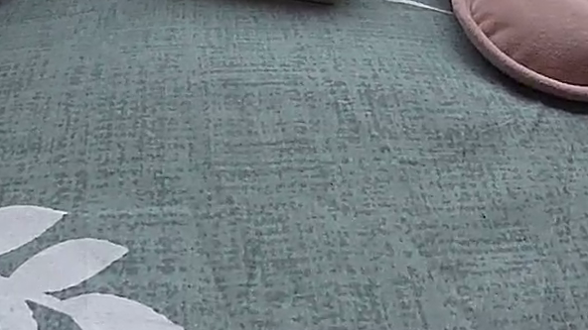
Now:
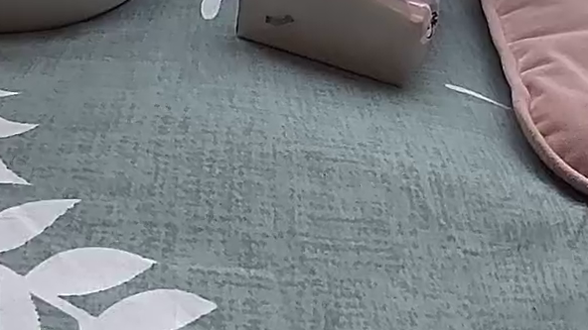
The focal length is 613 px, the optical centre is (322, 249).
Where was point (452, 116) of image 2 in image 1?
[387, 26]
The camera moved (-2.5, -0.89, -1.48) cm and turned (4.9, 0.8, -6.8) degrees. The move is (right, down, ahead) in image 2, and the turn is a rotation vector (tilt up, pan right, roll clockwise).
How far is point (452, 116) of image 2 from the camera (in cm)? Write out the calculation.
Match in image 1: (387, 26)
Lens distortion: too large to triangulate
Depth ~ 27.2 cm
